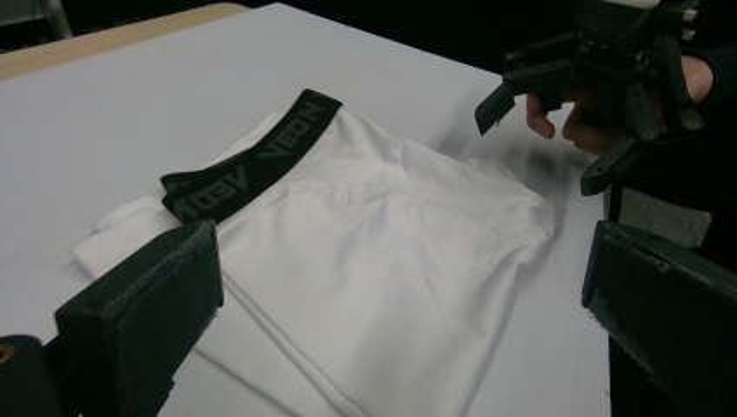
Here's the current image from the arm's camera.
The spot at pixel x=287, y=254 vs the spot at pixel x=419, y=178, which is nearer the lens?
The closer one is the spot at pixel x=287, y=254.
What's the 3D distance the spot at pixel x=458, y=294 to the briefs at pixel x=374, y=252?
About 5.9 centimetres, straight-line.
Depth estimate for the spot at pixel x=214, y=49, please.
Roughly 42.6 centimetres from the viewpoint.
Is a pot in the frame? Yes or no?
No
